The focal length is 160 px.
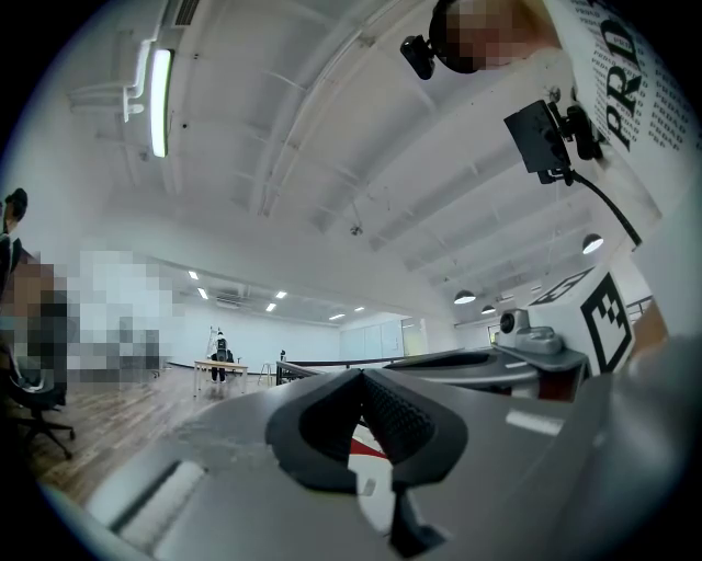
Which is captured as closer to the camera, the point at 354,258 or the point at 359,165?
the point at 359,165

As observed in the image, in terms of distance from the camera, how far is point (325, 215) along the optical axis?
2888mm

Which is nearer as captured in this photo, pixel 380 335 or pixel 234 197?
pixel 234 197

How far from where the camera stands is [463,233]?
3.381 metres

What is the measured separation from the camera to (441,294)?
5.516 meters

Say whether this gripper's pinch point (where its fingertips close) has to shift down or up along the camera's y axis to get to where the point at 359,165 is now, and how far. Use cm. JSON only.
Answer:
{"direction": "up", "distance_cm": 171.9}

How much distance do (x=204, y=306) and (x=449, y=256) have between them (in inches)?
308.02

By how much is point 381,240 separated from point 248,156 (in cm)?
296.7

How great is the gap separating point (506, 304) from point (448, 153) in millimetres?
5548

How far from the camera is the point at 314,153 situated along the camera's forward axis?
1.806m

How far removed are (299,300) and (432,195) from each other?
16.247 feet

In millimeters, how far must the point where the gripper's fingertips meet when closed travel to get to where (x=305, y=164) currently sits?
2586

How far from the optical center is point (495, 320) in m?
4.738

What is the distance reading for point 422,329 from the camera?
192.04 inches

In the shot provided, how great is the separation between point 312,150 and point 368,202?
124.9cm

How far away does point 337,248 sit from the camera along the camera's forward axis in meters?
3.282

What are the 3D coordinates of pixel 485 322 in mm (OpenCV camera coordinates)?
(4701, 1376, 4883)

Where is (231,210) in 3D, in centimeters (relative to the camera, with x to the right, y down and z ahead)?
(-194.2, -117.8, 216.7)

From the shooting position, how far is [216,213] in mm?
2007

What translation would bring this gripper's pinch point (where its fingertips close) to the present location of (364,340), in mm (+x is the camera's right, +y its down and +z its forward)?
(403, 1972, 5643)

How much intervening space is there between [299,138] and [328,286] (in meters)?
2.267

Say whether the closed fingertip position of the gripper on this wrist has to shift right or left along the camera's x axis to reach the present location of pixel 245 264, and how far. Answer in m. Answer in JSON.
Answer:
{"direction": "left", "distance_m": 1.574}

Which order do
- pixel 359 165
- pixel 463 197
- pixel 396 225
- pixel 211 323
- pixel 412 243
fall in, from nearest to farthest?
pixel 359 165
pixel 463 197
pixel 396 225
pixel 412 243
pixel 211 323

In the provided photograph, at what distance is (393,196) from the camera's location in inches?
102.07

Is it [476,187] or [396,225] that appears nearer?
[476,187]

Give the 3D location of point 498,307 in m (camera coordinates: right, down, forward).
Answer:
(5.170, 0.828, 4.734)

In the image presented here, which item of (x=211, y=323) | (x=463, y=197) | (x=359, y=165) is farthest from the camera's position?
(x=211, y=323)
